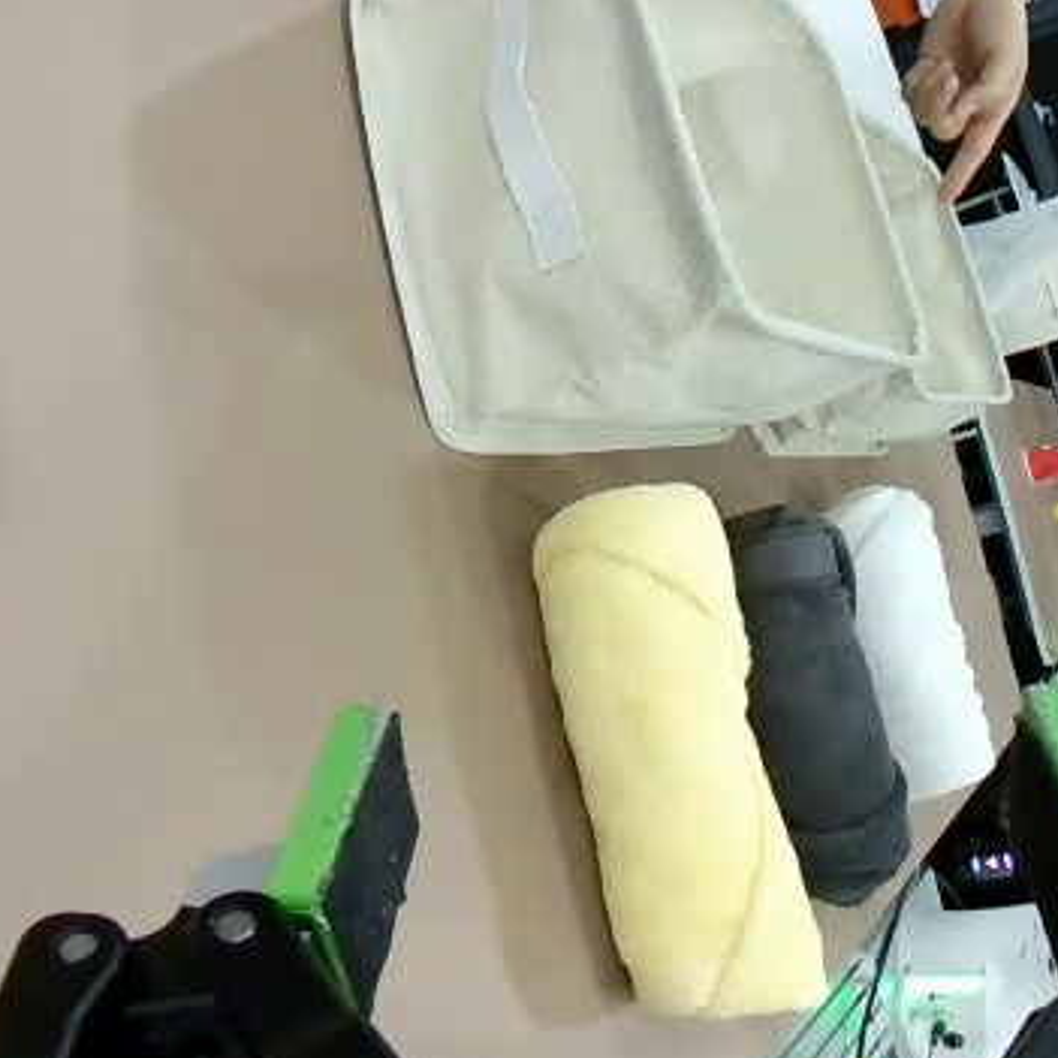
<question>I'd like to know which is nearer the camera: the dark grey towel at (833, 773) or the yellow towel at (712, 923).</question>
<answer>The yellow towel is closest.</answer>
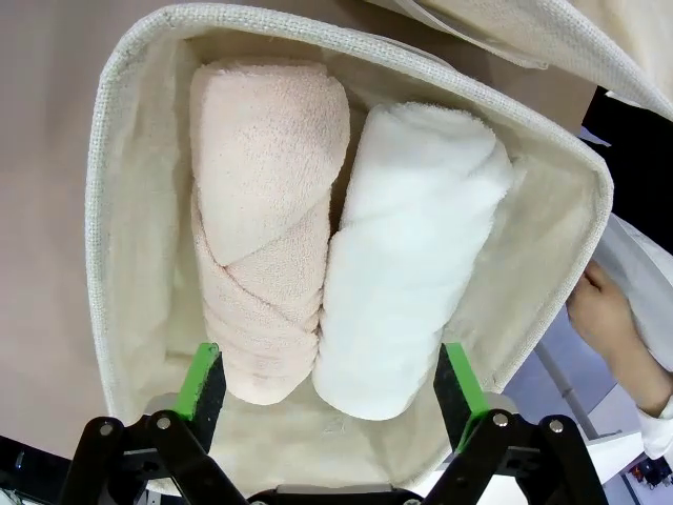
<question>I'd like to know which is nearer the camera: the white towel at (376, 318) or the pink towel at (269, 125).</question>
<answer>The pink towel is closest.</answer>
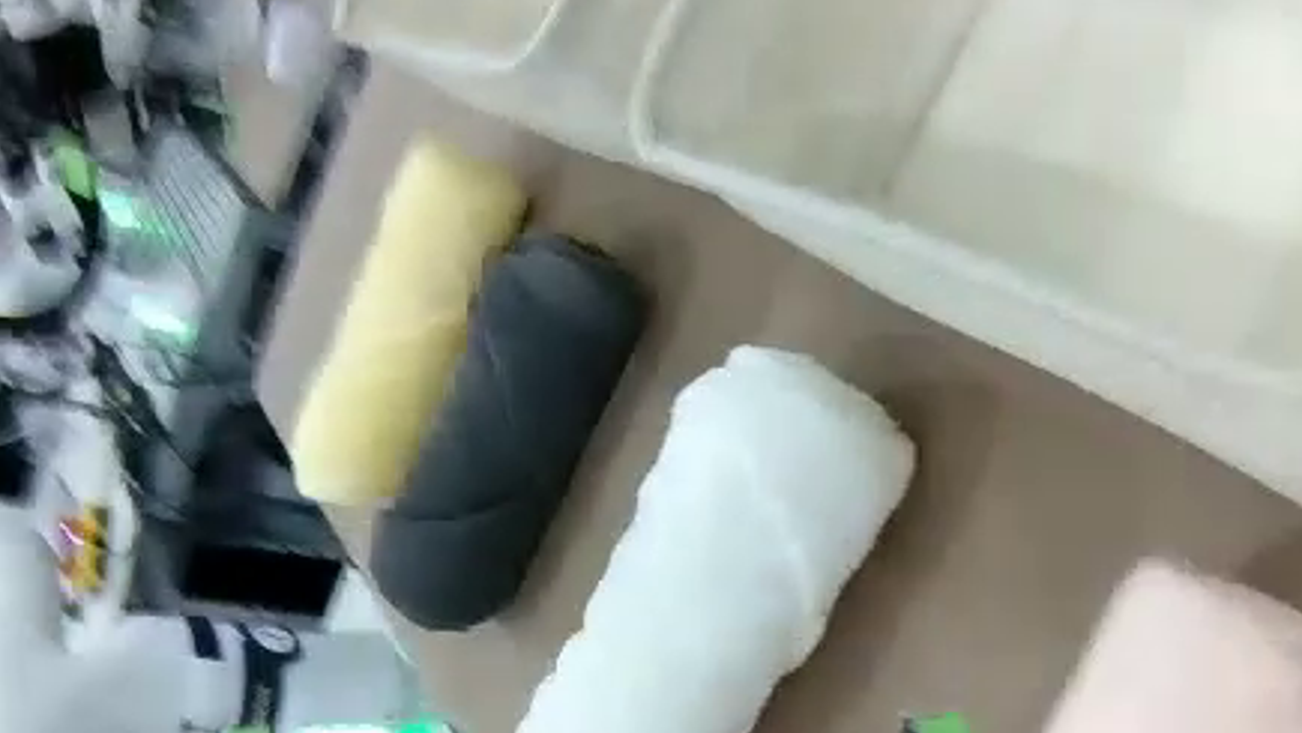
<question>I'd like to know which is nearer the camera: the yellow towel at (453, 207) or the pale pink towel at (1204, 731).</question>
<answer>The pale pink towel is closest.</answer>
